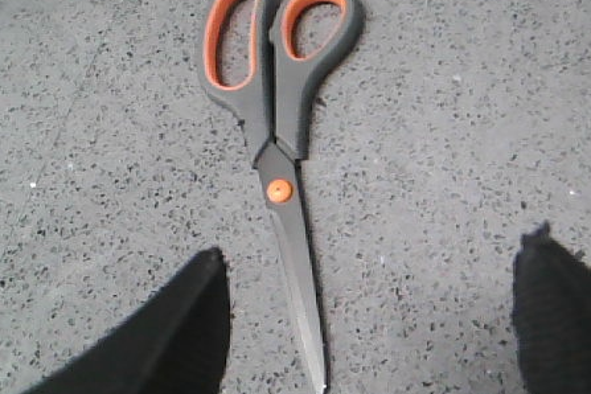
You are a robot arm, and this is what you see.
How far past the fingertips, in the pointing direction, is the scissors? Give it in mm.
Approximately 175 mm
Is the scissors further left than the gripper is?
Yes
